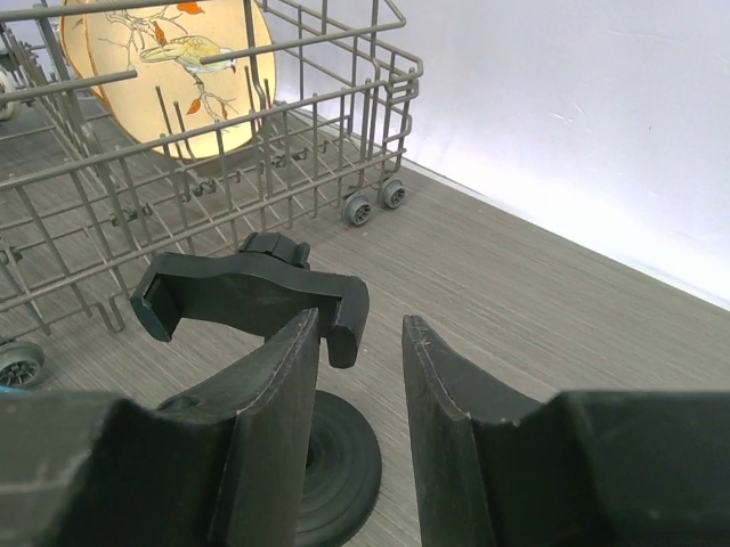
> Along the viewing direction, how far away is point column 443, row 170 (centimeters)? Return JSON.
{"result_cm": 60.2}
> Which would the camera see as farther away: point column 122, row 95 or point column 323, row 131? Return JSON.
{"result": "point column 323, row 131"}
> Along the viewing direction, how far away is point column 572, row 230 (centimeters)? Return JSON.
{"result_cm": 52.3}
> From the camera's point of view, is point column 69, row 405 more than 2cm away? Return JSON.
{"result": true}
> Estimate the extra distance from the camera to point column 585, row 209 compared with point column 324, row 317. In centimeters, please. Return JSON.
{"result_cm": 36.8}
